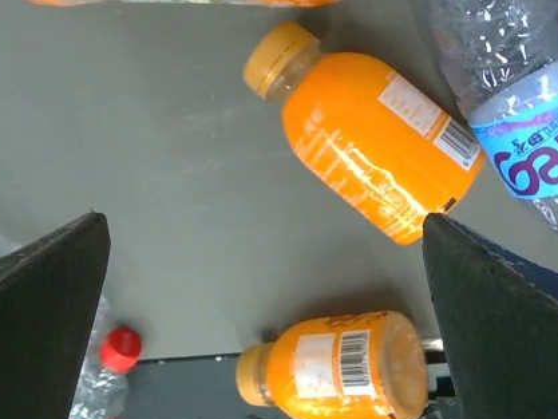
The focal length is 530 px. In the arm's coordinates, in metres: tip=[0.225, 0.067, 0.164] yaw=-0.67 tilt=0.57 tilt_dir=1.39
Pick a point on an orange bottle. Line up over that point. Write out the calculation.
Orange bottle: pixel (390, 151)
Where the gripper would land: (330, 121)
Error right in the image ≈ 0.027 m
Error up in the image ≈ -0.010 m
Image right, in the arm's axes = (cos(yaw), sin(yaw)) = (cos(-0.67), sin(-0.67)) = (0.784, -0.621)
Image up, in the arm's axes = (-sin(yaw), cos(yaw)) = (0.621, 0.784)
Move = error right × image right + error up × image up = 0.027 × (0.784, -0.621) + (-0.010) × (0.621, 0.784) = (0.015, -0.025) m
Goal = tip + move = (0.225, 0.067) + (0.015, -0.025) = (0.240, 0.042) m
Distance to move = √(0.015² + (-0.025)²) = 0.029 m
Already lined up (within 0.02 m)? 0.029 ≥ 0.02, so no
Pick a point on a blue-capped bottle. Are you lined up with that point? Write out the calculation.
Blue-capped bottle: pixel (550, 102)
Where the gripper would land: (330, 121)
Error right in the image ≈ 0.087 m
Error up in the image ≈ 0.019 m
Image right, in the arm's axes = (cos(yaw), sin(yaw)) = (cos(-0.67), sin(-0.67)) = (0.784, -0.621)
Image up, in the arm's axes = (-sin(yaw), cos(yaw)) = (0.621, 0.784)
Move = error right × image right + error up × image up = 0.087 × (0.784, -0.621) + 0.019 × (0.621, 0.784) = (0.080, -0.039) m
Goal = tip + move = (0.225, 0.067) + (0.080, -0.039) = (0.305, 0.028) m
Distance to move = √(0.080² + (-0.039)²) = 0.089 m
Lined up (within 0.02 m)? 0.089 ≥ 0.02, so no
